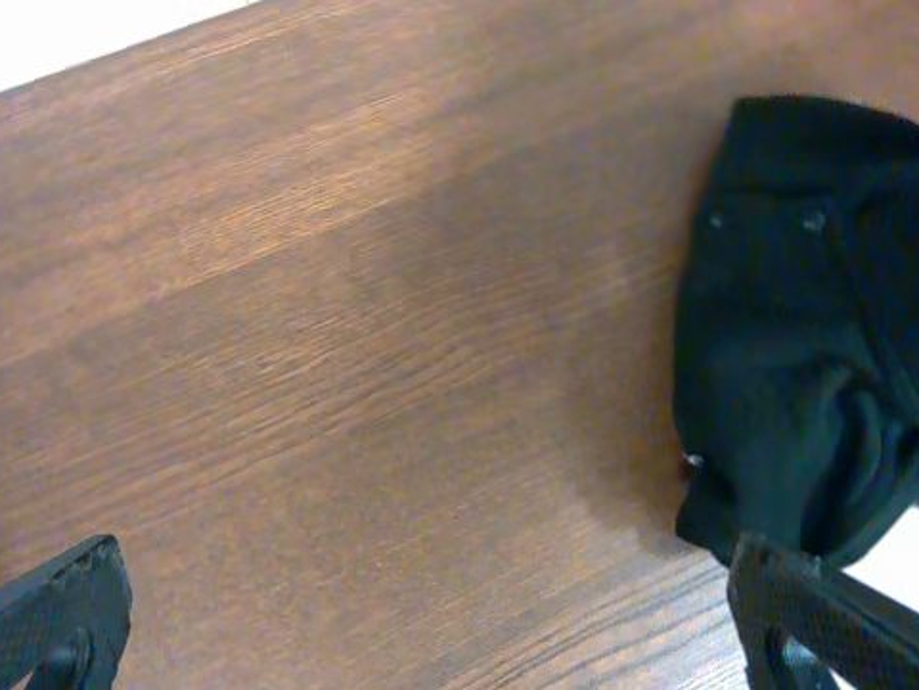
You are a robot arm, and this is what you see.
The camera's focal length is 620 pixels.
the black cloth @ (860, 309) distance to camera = 11 inches
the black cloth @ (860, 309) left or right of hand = Right
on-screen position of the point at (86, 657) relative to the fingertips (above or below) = Below
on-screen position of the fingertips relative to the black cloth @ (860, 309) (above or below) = Below
